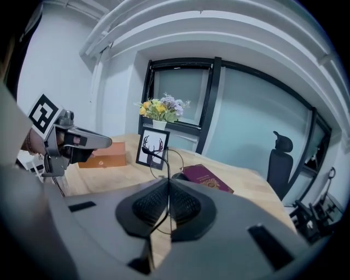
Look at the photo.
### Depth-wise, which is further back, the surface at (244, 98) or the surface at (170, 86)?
the surface at (170, 86)

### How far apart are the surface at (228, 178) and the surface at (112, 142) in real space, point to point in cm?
59.2 centimeters

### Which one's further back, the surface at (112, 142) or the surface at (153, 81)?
the surface at (153, 81)

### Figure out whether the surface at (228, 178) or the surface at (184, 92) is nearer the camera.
the surface at (228, 178)

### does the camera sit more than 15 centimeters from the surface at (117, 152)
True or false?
true

